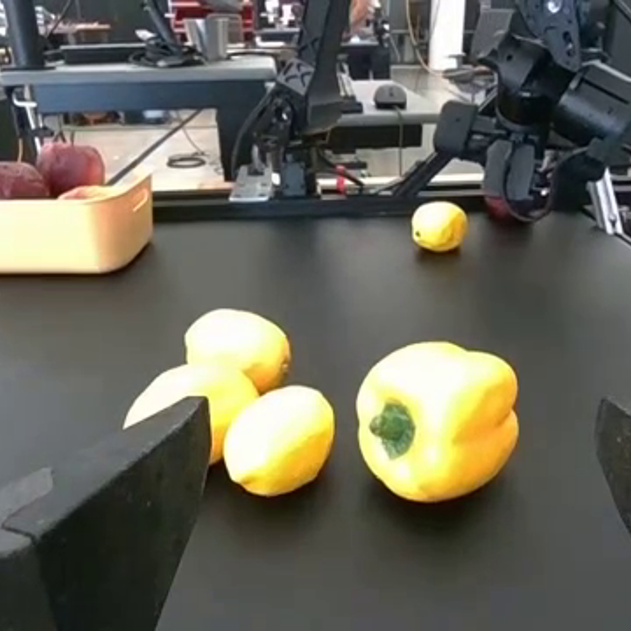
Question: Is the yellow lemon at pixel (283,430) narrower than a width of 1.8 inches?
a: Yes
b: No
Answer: b

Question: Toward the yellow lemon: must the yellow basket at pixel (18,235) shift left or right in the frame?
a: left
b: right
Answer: b

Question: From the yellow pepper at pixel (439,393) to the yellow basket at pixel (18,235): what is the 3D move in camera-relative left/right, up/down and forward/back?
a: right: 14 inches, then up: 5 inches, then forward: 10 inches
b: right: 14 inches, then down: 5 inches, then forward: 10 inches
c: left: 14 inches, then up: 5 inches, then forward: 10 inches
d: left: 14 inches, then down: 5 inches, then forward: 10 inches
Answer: c

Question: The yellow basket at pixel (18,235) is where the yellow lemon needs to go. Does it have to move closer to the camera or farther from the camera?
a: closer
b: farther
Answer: b

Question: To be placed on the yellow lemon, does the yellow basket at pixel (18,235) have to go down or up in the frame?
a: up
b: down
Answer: b

